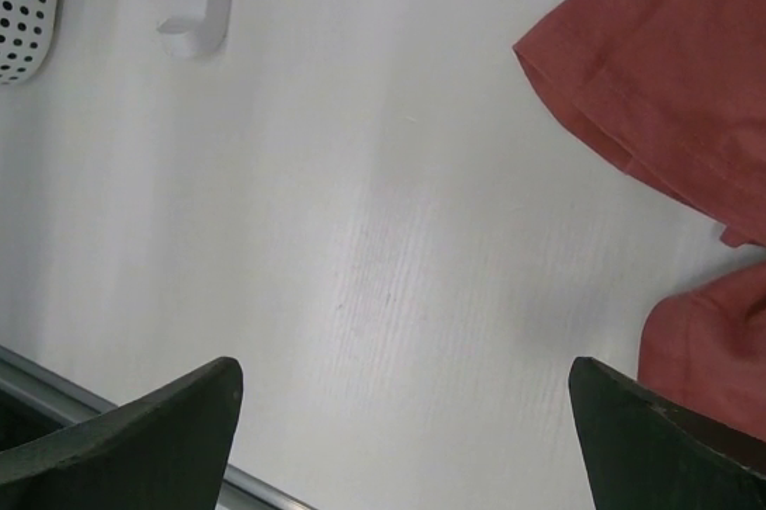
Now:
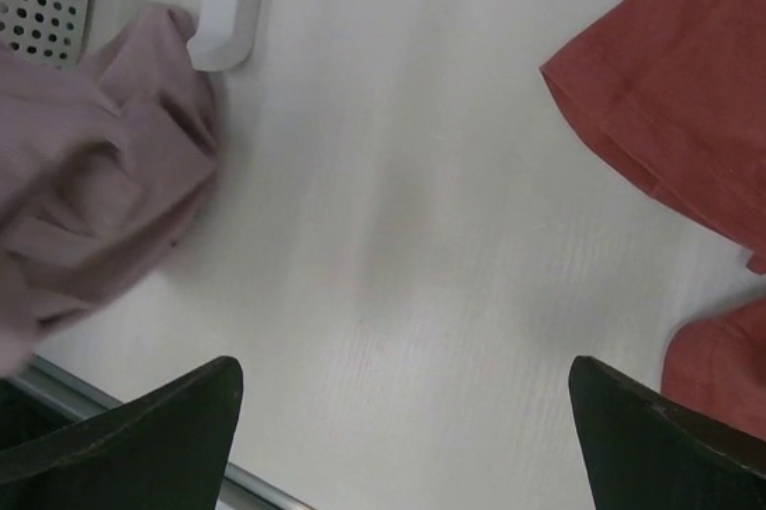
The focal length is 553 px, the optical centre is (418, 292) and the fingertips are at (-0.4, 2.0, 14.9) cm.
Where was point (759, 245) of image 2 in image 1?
[732, 218]
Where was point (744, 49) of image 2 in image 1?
[714, 22]
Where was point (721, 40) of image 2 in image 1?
[691, 13]
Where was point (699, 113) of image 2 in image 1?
[670, 87]
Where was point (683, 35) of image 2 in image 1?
[654, 10]
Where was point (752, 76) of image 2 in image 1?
[722, 49]
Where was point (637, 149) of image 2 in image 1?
[610, 125]
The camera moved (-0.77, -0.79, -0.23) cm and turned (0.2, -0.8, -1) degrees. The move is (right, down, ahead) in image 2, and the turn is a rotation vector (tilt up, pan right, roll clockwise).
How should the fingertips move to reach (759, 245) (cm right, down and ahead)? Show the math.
Match in image 1: (732, 218)
Lens distortion: small
With the camera's turn undone = (732, 218) rotated by (-0.2, 0.8, 1) degrees = (743, 225)
Shift in y = 225 - 245 = -20 px
Pixels from centre = 225 - 292 = -67 px
Depth = (focal length * move down - pixels from centre * move ahead) / shift = (553 * (-0.79) - (-67) * (-0.23)) / (-20) = (-436.87 - 15.41) / (-20) = -452.28 / (-20) = 22.6 cm
Right of the camera ~ 14.1 cm
Down from the camera ~ -2.0 cm
From the fingertips = (right, down, depth) - fingertips = (14.1, -2.0, 22.6) - (-0.4, 2.0, 14.9) = (14.5, -4.0, 7.7) cm
Would the fingertips close on that exact spot? no
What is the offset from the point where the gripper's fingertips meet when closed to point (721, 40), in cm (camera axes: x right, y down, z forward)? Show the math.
Match in image 1: (691, 13)
Lens distortion: small
With the camera's turn undone = (691, 13) rotated by (-0.2, 0.8, 1) degrees = (705, 18)
Shift in y = 18 - 40 = -22 px
Pixels from centre = 18 - 292 = -274 px
Depth = (focal length * move down - pixels from centre * move ahead) / shift = (553 * (-0.79) - (-274) * (-0.23)) / (-22) = (-436.87 - 63.02) / (-22) = -499.89 / (-22) = 22.7 cm
Right of the camera ~ 12.6 cm
Down from the camera ~ -10.5 cm
From the fingertips = (right, down, depth) - fingertips = (12.6, -10.5, 22.7) - (-0.4, 2.0, 14.9) = (13.0, -12.5, 7.8) cm
Would the fingertips close on that exact spot? no
